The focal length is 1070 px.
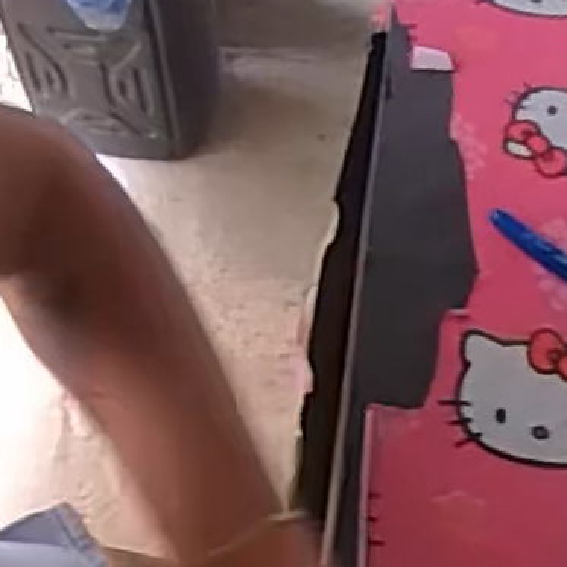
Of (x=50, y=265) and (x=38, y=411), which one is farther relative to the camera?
(x=38, y=411)

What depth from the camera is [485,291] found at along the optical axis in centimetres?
57.1

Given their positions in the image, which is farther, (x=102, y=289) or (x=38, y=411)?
(x=38, y=411)

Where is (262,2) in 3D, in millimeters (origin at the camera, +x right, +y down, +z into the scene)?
(-41, -548, 2038)

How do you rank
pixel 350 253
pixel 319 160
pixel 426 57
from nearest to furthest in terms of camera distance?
pixel 350 253
pixel 426 57
pixel 319 160

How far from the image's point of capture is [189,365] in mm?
438

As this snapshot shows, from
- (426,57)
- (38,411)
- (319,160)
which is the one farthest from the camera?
(319,160)

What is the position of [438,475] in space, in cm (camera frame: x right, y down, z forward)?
(7.3, 9.0, 51.7)

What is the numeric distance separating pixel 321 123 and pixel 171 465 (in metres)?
1.457

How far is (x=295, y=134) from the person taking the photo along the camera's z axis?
6.021 ft

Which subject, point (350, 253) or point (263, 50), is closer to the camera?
point (350, 253)

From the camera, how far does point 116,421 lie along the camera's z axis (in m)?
0.441

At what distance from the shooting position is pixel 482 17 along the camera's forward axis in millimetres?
698

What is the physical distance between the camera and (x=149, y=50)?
5.022 feet

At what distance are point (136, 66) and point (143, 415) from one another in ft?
3.903

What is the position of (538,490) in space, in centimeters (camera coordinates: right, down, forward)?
(12.1, 9.7, 52.0)

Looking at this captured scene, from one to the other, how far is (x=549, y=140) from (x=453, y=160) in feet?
0.209

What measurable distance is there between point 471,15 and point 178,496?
0.406 metres

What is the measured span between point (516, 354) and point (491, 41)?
0.232 m

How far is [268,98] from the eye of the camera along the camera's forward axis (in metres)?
1.880

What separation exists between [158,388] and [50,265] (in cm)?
6.6

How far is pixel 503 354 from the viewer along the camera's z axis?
557 mm

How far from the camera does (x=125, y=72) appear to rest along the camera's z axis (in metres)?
1.560
